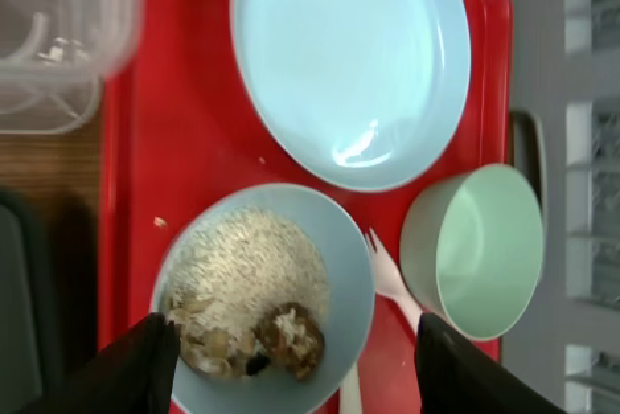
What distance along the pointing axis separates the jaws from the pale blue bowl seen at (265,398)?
0.078 m.
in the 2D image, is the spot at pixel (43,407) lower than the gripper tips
Yes.
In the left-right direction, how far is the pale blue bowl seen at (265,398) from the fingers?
0.016 m left.
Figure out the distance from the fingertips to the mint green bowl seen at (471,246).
0.285 m.
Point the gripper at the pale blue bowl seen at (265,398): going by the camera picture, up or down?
Down.
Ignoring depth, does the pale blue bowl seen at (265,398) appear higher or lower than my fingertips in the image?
Lower.
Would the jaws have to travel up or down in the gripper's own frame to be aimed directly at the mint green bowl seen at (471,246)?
Down.
